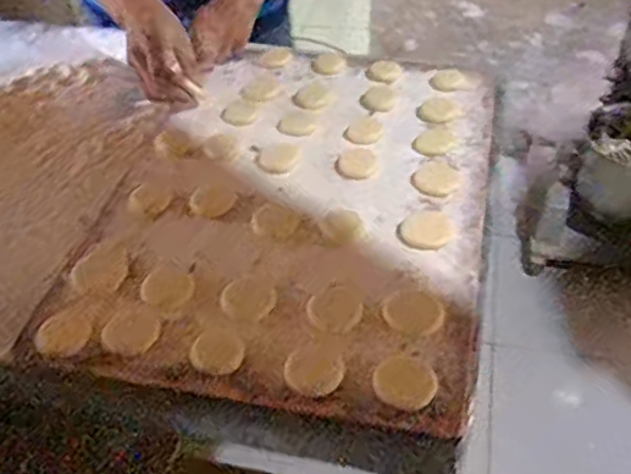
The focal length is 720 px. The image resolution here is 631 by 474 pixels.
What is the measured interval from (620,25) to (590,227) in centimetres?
56.8

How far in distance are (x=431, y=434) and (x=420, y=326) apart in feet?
0.34

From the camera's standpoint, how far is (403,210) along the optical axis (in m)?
0.81

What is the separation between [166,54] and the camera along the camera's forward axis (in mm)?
938

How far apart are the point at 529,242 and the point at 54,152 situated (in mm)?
1437

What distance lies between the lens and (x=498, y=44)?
2.20 meters

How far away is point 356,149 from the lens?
35.30 inches

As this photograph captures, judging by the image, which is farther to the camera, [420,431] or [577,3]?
[577,3]

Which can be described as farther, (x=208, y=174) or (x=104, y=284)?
(x=208, y=174)

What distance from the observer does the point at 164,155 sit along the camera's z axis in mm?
894

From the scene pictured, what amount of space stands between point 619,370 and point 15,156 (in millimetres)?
1640

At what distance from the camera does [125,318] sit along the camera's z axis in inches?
27.78

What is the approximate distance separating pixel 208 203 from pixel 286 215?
0.305 feet

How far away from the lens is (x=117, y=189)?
86.1 centimetres

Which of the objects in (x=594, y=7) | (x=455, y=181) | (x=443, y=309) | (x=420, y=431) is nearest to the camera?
(x=420, y=431)

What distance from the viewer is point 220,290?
2.408 feet

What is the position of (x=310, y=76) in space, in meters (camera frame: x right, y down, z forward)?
(-0.007, -0.227, 1.020)

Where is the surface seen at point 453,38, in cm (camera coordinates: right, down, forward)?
(42.1, -60.6, 221.9)

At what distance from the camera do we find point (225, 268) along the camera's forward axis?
2.484 feet

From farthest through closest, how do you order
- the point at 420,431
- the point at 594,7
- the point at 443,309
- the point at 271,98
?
the point at 594,7 > the point at 271,98 > the point at 443,309 > the point at 420,431

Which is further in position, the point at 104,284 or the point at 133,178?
the point at 133,178

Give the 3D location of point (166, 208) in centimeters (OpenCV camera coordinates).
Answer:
(-17.1, -3.3, 82.3)

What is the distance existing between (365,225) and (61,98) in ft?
1.76
